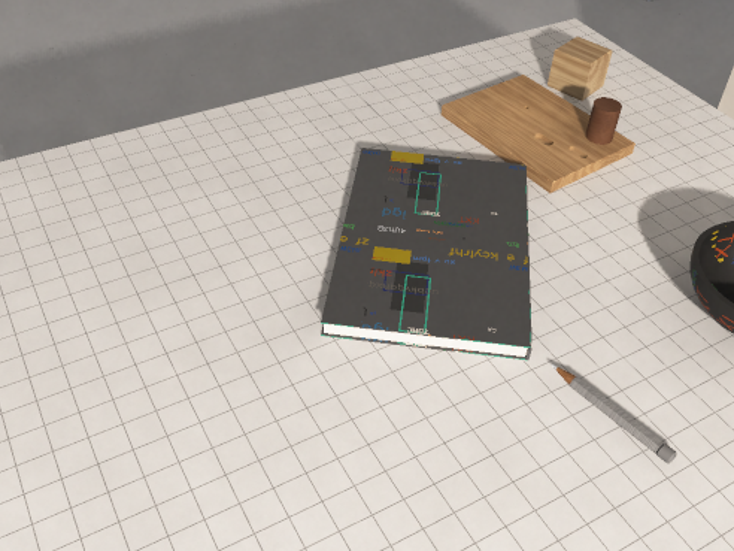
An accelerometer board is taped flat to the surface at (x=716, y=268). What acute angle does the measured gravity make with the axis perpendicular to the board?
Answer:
Roughly 49 deg
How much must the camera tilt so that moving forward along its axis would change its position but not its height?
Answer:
Roughly 44 deg
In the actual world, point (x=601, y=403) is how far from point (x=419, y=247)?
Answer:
Roughly 16.4 centimetres
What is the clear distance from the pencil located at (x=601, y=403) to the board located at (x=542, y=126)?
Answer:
Roughly 18.1 centimetres
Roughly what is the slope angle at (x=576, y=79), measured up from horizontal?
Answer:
Roughly 90 deg
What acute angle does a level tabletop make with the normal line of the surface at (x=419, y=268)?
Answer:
Roughly 90 deg
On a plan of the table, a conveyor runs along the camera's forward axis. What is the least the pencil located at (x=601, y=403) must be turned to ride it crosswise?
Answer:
Roughly 49 deg
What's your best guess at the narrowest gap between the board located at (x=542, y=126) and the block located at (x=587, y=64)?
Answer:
Roughly 1.8 centimetres
